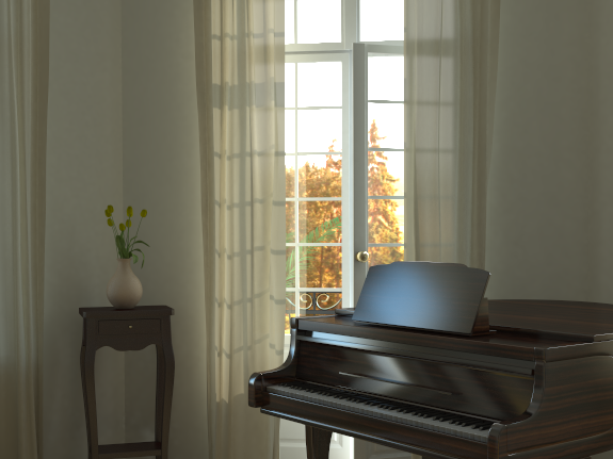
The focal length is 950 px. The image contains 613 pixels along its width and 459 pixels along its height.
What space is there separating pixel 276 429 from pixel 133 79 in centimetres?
232

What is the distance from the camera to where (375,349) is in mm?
4050

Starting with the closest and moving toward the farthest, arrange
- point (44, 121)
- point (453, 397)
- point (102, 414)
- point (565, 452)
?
point (565, 452) < point (453, 397) < point (44, 121) < point (102, 414)

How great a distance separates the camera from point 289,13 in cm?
606

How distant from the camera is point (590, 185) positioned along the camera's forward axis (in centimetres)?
552

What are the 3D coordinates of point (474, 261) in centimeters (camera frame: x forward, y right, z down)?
(541, 96, 18)

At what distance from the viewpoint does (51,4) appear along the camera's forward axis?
559 centimetres

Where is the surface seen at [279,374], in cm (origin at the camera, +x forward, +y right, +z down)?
(444, -13, 68)

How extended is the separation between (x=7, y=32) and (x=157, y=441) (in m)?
2.53

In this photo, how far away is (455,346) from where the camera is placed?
12.2ft

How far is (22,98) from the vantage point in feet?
17.3

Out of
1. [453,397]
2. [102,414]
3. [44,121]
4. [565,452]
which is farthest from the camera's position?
[102,414]

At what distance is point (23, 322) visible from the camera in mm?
5298

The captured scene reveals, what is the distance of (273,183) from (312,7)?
1.24 metres

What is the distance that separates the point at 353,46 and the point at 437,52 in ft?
1.75

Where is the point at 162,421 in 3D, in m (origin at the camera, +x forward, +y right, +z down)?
(5.46, -0.84, 1.12)

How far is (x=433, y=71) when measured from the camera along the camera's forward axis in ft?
17.9

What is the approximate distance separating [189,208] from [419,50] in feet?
5.50

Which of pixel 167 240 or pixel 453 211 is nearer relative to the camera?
pixel 453 211

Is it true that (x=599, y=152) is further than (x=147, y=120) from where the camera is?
No

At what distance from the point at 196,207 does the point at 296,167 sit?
0.71 meters

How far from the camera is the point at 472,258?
5435mm

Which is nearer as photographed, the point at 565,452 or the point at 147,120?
the point at 565,452
